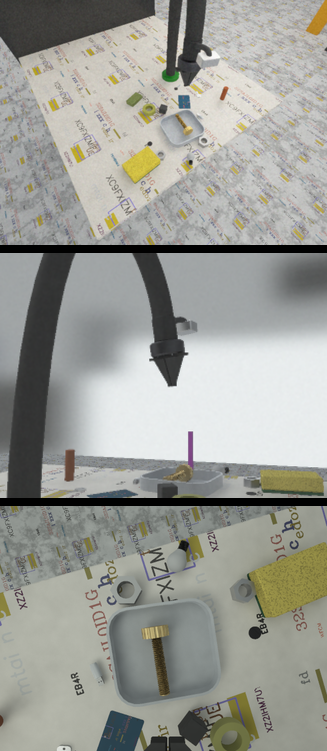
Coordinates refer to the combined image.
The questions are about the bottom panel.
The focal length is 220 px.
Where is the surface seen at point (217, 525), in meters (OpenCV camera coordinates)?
(0.244, -0.461, 0.983)

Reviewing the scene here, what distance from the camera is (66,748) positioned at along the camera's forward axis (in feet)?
1.105

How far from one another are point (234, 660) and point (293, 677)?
0.329 feet

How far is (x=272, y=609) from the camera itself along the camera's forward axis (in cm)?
31.4

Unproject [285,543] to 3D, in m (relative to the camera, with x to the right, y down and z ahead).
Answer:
(0.194, -0.134, 0.344)

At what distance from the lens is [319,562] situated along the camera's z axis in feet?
1.031

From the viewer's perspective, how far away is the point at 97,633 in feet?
1.103

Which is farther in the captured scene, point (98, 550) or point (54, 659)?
point (98, 550)

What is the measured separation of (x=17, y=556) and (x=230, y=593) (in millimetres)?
974

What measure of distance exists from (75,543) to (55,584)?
2.396 ft

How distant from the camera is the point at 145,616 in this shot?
1.100 ft

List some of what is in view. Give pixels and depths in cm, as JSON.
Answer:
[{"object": "nut", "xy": [122, 582], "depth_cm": 31.8}, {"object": "bulb", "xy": [178, 558], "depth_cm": 30.8}, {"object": "cube", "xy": [192, 728], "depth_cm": 31.8}, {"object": "tray", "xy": [179, 651], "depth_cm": 34.0}, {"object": "coin", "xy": [255, 632], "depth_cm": 34.5}, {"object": "bolt", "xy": [158, 654], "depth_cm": 31.3}]

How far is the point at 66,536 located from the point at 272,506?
926 millimetres

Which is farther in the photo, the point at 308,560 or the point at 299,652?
the point at 299,652

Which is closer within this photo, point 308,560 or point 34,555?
point 308,560

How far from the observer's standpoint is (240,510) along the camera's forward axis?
985 millimetres

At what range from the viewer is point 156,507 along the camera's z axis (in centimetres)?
96.8

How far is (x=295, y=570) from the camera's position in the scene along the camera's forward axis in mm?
313
